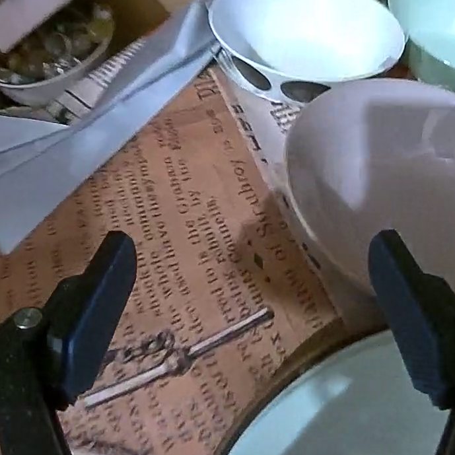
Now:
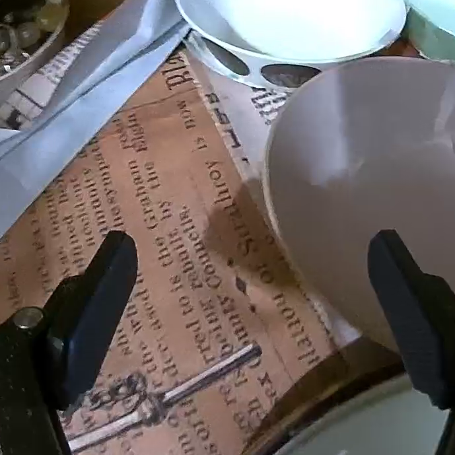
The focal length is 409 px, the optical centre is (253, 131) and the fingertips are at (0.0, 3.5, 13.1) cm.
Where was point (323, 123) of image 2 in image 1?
[332, 133]
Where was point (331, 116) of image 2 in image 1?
[338, 127]
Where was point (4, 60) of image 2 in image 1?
[58, 64]
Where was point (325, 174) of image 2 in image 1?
[334, 175]
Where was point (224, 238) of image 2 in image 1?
[245, 223]
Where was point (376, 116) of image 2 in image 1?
[376, 129]
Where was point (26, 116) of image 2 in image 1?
[74, 114]
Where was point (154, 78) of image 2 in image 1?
[187, 89]
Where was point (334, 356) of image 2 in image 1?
[336, 321]
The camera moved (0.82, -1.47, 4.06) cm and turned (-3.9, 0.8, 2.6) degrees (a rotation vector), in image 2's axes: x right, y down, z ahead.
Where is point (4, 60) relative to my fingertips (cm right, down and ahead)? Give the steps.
In image 1: (58, 64)
Lens distortion: too large to triangulate
Estimated depth ≈ 20.1 cm
Right of the camera ≈ -14.3 cm
Down from the camera ≈ -4.1 cm
Offset = (right, down, depth) − fingertips = (-14.3, -4.1, 20.1) − (0.0, 3.5, 13.1) = (-14.3, -7.6, 7.0) cm
Is that point where the fingertips would close? no
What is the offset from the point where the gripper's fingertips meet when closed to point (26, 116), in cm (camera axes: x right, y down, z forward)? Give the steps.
In image 1: (74, 114)
Lens distortion: too large to triangulate
Estimated depth ≈ 20.9 cm
Right of the camera ≈ -13.1 cm
Down from the camera ≈ -0.9 cm
Offset = (right, down, depth) − fingertips = (-13.1, -0.9, 20.9) − (0.0, 3.5, 13.1) = (-13.1, -4.4, 7.8) cm
Is that point where the fingertips would close? no
